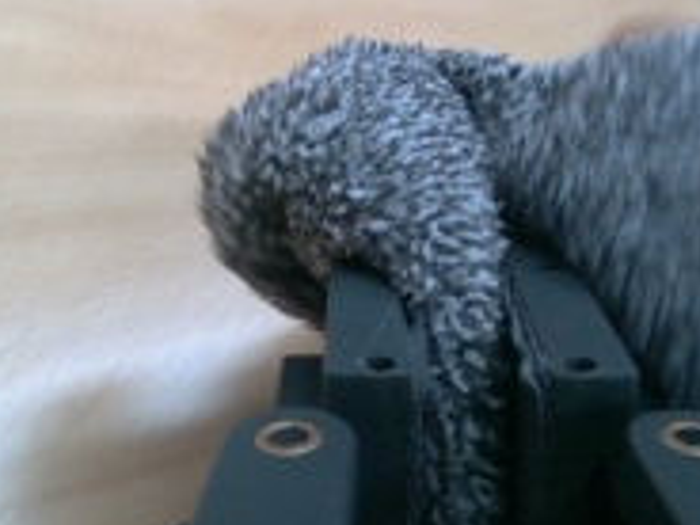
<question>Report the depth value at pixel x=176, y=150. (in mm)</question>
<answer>199</answer>
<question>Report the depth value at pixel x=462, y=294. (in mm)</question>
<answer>95</answer>
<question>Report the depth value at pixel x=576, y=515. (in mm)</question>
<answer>82</answer>
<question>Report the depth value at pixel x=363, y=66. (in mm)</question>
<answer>115</answer>
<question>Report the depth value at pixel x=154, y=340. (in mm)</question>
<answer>167</answer>
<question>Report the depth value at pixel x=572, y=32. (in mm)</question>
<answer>355</answer>
